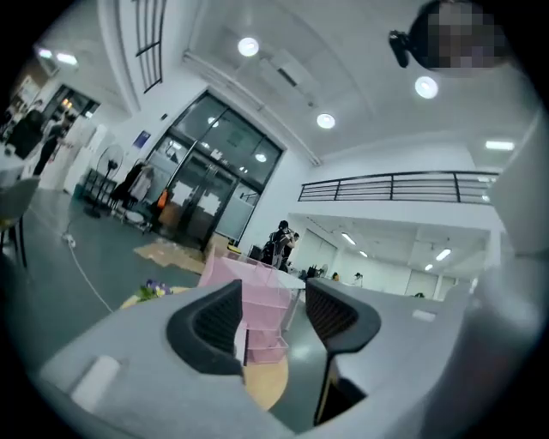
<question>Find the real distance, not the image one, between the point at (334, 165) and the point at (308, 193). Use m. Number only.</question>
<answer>1.4</answer>
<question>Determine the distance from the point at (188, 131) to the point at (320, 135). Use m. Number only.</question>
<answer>4.3</answer>
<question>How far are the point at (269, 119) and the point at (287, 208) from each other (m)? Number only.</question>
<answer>3.2</answer>
